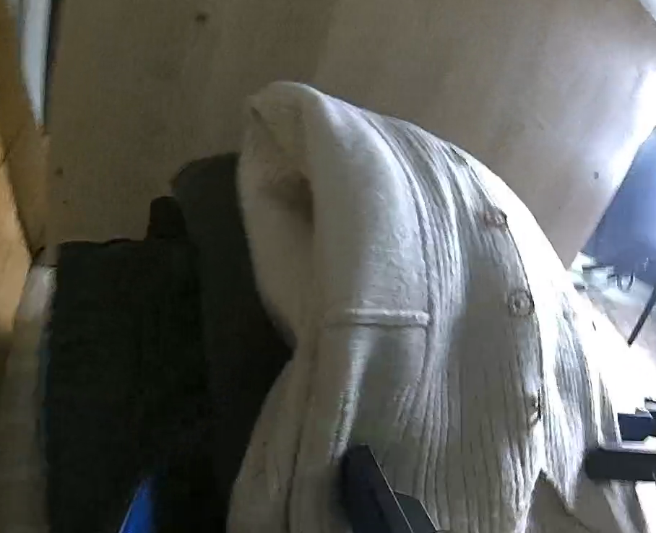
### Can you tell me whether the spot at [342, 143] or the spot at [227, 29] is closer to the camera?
spot at [342, 143]

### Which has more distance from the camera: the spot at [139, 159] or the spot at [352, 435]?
spot at [139, 159]

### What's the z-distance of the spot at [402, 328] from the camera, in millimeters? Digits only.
119

